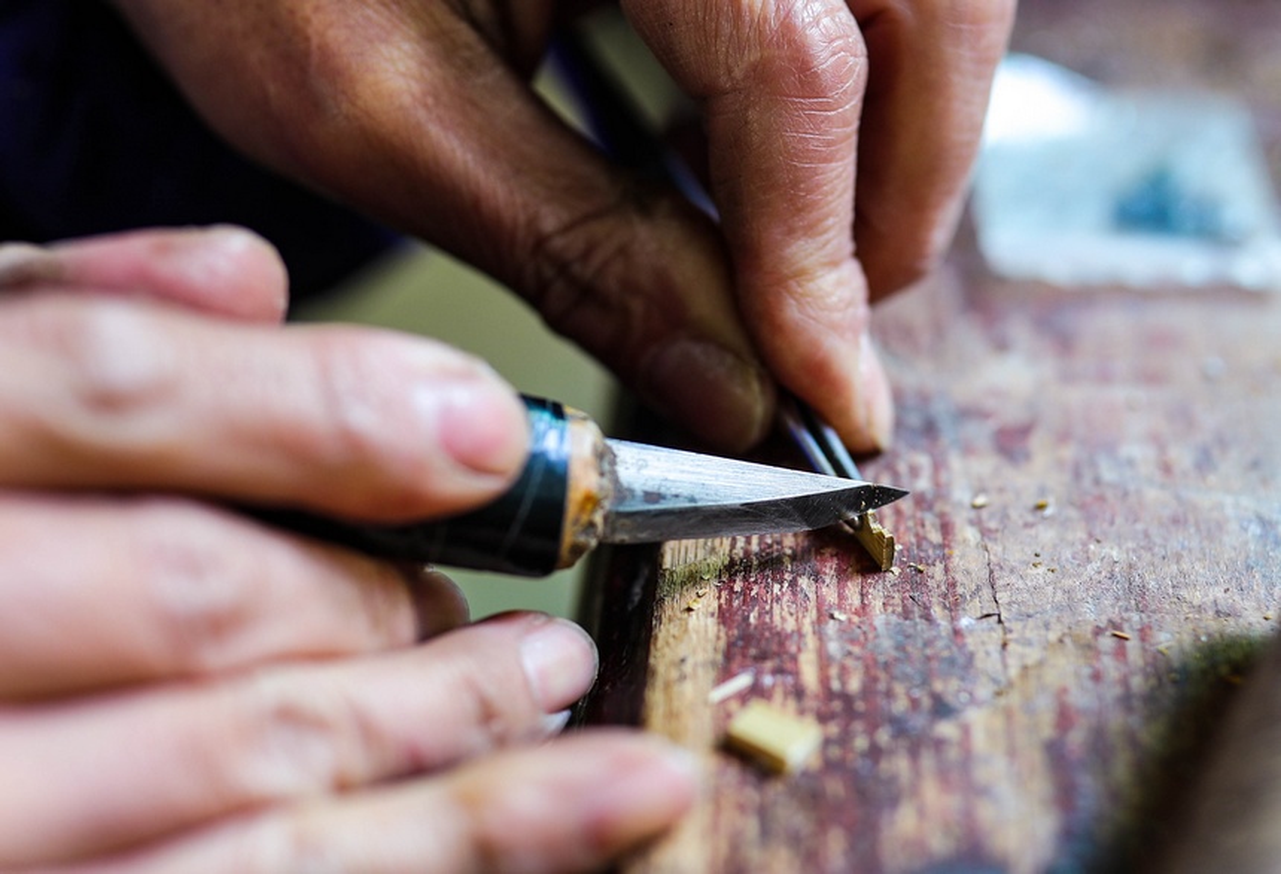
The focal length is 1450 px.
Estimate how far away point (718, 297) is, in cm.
19.5
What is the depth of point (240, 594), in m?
0.131
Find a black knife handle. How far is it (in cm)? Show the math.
Position in the image: (502, 523)
Endpoints: (252, 514), (606, 478)
Apparent size = √((606 - 252)² + (514 - 478)²) = 356 px
Real size ≈ 3.4 cm
Distance from the camera = focal length × real size / apparent size = 1450 × 3.4 / 356 = 13.8 cm
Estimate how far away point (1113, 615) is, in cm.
15.5
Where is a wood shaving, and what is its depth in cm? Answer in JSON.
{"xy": [773, 737], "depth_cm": 13.7}
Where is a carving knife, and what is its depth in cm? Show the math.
Position in the image: (604, 505)
Endpoints: (255, 514), (903, 492)
Apparent size = √((903 - 255)² + (514 - 492)²) = 648 px
Real size ≈ 6.4 cm
Distance from the camera = focal length × real size / apparent size = 1450 × 6.4 / 648 = 14.3 cm
